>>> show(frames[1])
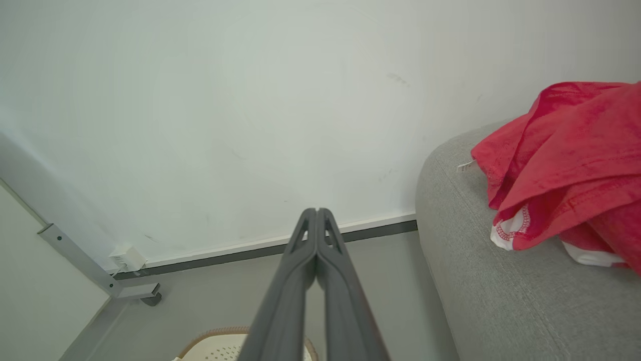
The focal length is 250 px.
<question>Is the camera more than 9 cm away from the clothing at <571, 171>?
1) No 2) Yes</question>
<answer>2)</answer>
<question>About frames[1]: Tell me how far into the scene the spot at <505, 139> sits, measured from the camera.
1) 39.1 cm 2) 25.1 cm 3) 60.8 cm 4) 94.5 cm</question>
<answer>2)</answer>
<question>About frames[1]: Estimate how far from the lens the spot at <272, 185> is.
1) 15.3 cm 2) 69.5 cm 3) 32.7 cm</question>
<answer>2)</answer>
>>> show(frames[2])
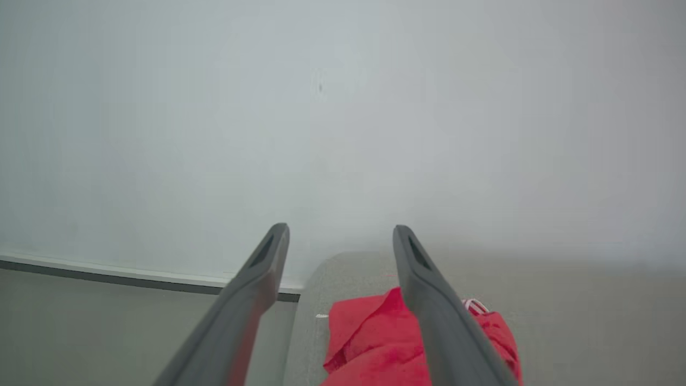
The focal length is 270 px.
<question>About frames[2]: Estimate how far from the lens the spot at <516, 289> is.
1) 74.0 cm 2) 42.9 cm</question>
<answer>2)</answer>
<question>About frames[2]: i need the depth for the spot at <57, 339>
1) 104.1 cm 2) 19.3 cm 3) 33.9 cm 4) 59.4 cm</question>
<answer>4)</answer>
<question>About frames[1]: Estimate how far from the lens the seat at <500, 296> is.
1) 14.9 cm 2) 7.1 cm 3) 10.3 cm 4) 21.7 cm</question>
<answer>4)</answer>
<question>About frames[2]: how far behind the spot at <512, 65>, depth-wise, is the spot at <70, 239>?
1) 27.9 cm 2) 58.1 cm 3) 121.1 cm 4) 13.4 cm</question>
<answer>1)</answer>
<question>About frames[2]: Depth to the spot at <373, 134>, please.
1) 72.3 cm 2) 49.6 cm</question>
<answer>2)</answer>
